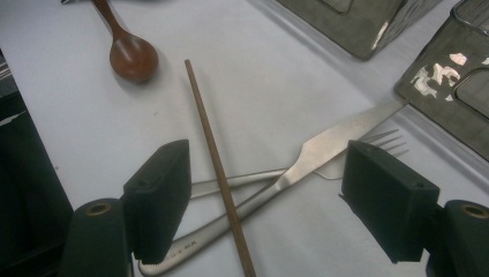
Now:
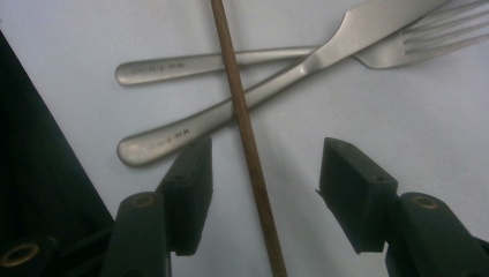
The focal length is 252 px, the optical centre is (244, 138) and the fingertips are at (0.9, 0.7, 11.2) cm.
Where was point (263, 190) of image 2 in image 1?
out of view
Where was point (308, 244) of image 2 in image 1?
out of view
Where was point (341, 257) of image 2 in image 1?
out of view
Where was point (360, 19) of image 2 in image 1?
[313, 147]
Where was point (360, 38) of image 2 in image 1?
[315, 160]
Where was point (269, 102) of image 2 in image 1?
[256, 213]
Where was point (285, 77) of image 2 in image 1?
[266, 193]
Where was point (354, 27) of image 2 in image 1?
[310, 153]
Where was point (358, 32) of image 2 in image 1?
[313, 157]
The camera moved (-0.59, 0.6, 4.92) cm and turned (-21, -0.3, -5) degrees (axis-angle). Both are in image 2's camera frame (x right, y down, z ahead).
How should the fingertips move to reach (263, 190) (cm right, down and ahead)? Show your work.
In image 1: out of view, so can't triangulate
Estimated depth: about 13.1 cm
Right of the camera = (x - centre x) * depth / focal length = (263 - 244) * 13.1 / 252 = 1.0 cm
Down from the camera = (y - centre y) * depth / focal length = (190 - 138) * 13.1 / 252 = 2.7 cm
Offset = (right, down, depth) - fingertips = (1.0, 2.7, 13.1) - (0.9, 0.7, 11.2) = (0.1, 2.0, 1.9) cm
Between the fingers? no
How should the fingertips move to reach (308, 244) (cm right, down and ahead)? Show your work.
In image 1: out of view, so can't triangulate
Estimated depth: about 13.1 cm
Right of the camera = (x - centre x) * depth / focal length = (308 - 244) * 13.1 / 252 = 3.3 cm
Down from the camera = (y - centre y) * depth / focal length = (244 - 138) * 13.1 / 252 = 5.5 cm
Offset = (right, down, depth) - fingertips = (3.3, 5.5, 13.1) - (0.9, 0.7, 11.2) = (2.4, 4.8, 1.9) cm
Between the fingers? no
